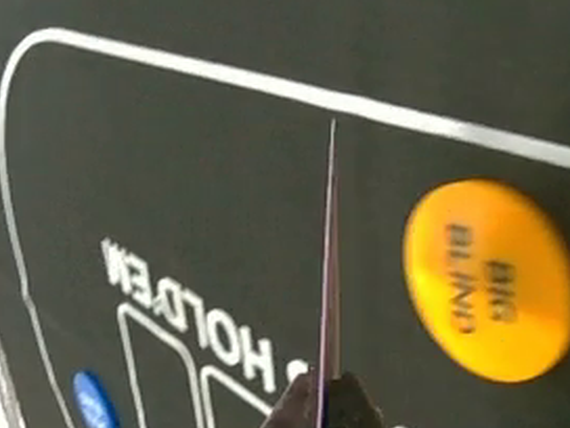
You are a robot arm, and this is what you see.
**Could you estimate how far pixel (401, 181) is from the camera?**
Pixel (401, 181) sits about 20.7 centimetres away.

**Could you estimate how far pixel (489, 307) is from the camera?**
Pixel (489, 307) sits about 18.8 centimetres away.

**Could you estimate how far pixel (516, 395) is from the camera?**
Pixel (516, 395) sits about 19.2 centimetres away.

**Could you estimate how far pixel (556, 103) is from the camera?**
Pixel (556, 103) sits about 16.2 centimetres away.

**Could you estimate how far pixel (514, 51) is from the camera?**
Pixel (514, 51) sits about 16.7 centimetres away.

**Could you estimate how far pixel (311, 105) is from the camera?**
Pixel (311, 105) sits about 23.0 centimetres away.

